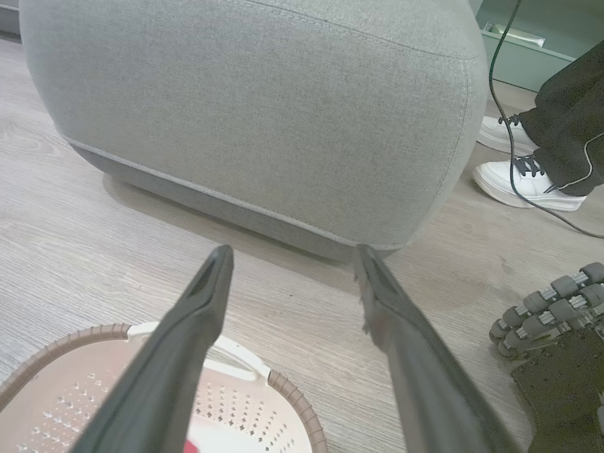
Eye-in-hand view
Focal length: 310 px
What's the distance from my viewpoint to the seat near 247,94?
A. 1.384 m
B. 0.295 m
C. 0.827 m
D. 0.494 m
B
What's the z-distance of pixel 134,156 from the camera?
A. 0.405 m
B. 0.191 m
A
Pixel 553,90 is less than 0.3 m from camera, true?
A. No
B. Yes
A
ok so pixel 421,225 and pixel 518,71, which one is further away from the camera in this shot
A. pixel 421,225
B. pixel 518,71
B
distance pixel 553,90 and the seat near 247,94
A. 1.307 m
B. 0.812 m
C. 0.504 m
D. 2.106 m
B
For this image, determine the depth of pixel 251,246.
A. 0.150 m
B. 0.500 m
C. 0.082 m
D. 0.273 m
B
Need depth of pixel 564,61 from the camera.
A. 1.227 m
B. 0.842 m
A
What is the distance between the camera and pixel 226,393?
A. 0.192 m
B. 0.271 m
B
